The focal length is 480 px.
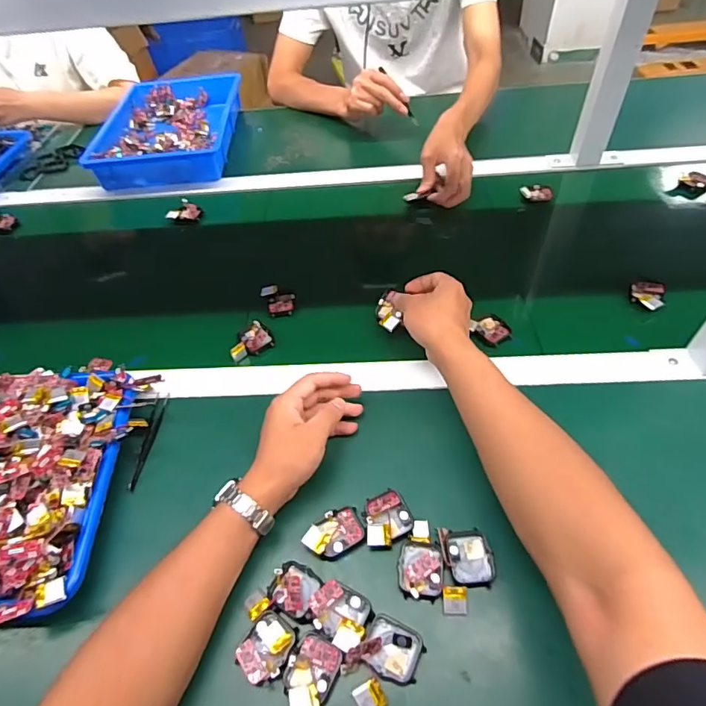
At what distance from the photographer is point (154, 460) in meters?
0.51

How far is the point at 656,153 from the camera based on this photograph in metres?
0.75

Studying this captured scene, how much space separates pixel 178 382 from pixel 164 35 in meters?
2.35

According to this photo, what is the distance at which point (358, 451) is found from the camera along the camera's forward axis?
50.1cm

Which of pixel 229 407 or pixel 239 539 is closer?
pixel 239 539

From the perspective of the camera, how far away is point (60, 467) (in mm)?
438

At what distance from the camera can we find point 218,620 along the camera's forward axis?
39.4 centimetres

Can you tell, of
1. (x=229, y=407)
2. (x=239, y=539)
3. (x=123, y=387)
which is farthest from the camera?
(x=229, y=407)

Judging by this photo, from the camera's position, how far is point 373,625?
0.39m

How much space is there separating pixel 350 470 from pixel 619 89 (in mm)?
664

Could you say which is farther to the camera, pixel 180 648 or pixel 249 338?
pixel 249 338

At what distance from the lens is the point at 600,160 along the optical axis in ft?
2.56

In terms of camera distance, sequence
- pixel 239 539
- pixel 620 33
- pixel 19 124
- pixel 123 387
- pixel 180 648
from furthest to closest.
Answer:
pixel 19 124 > pixel 620 33 > pixel 123 387 > pixel 239 539 > pixel 180 648

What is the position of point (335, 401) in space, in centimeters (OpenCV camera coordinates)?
(-1.8, 4.9, 47.7)

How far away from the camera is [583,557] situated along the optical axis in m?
0.32

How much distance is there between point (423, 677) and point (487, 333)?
14.10 inches

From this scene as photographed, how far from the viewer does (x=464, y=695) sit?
0.37 m

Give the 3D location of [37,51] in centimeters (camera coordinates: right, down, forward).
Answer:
(-66.5, -63.6, 97.4)

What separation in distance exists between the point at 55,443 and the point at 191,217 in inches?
17.11

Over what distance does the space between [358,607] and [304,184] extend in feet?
2.26

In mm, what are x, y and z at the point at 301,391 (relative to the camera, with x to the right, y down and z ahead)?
(-50, 37, 463)

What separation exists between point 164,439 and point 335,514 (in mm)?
212

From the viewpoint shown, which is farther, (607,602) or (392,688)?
(392,688)
